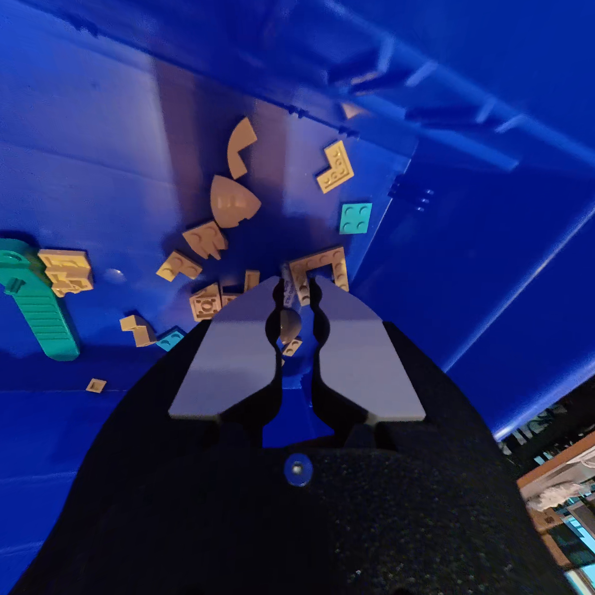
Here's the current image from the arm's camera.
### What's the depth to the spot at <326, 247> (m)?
0.143

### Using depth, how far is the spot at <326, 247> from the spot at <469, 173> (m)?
0.071

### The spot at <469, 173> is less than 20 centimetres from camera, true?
Yes.

